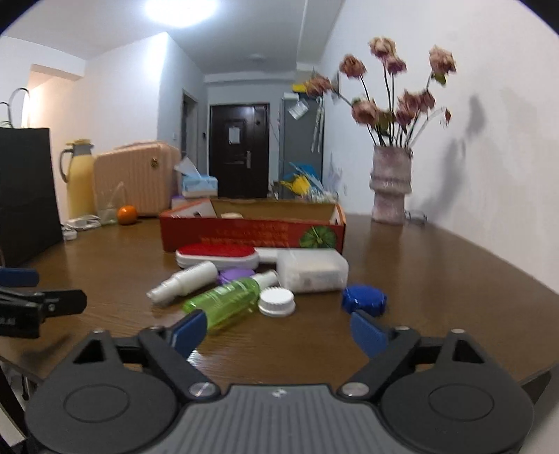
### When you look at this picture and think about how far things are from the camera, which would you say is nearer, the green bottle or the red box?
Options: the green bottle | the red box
the green bottle

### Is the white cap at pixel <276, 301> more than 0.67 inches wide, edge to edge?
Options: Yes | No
Yes

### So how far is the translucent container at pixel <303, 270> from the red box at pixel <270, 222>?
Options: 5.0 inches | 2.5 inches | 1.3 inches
5.0 inches

